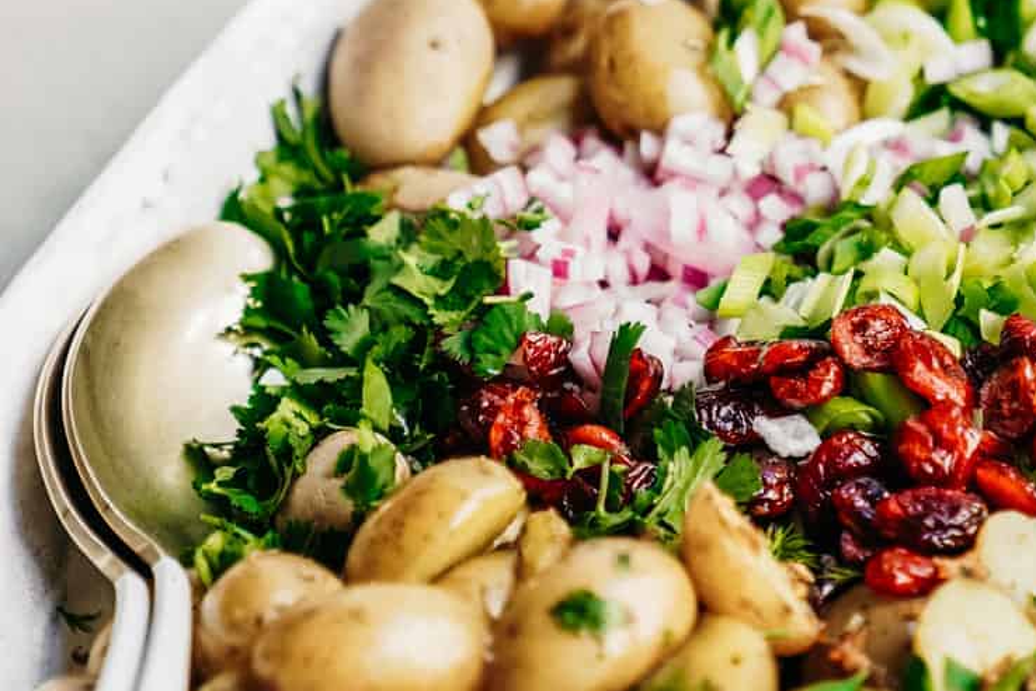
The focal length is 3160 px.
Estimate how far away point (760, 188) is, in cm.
80.7
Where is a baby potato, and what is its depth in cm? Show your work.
Location: (374, 665)
Edges: (257, 679), (483, 653)
Size in the image = √((483 − 257)² + (679 − 653)²) = 227 px
Physical size ≈ 4.7 cm
Depth = focal length × physical size ÷ size in the image = 3160 × 4.7 ÷ 227 = 65.4 cm
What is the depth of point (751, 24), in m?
0.84
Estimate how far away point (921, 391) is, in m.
0.72
